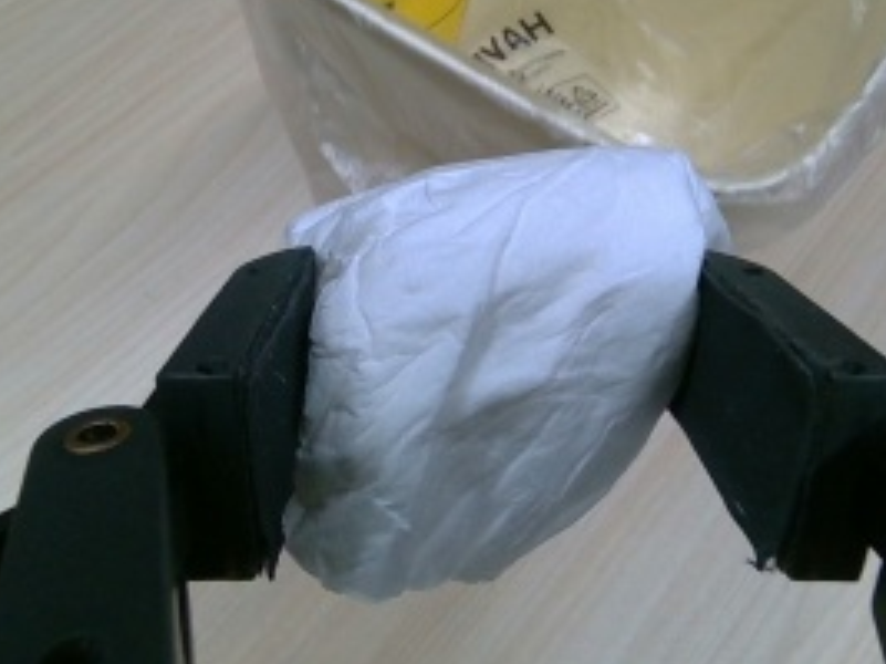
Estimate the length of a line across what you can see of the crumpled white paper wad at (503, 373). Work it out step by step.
Physical size ≈ 4.8 cm
Opposite edges: (310, 373), (678, 373)
Size in pixels = 678 − 310 = 368 px
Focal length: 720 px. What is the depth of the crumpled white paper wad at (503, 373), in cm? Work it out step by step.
Depth = focal length × physical size / size in pixels = 720 × 4.8 / 368 = 9.4 cm
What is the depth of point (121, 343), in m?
0.277
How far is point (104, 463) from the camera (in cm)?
6.3
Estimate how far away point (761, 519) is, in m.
0.080
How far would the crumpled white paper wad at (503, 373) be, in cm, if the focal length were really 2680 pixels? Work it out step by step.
Depth = focal length × physical size / size in pixels = 2680 × 4.8 / 368 = 35.0 cm
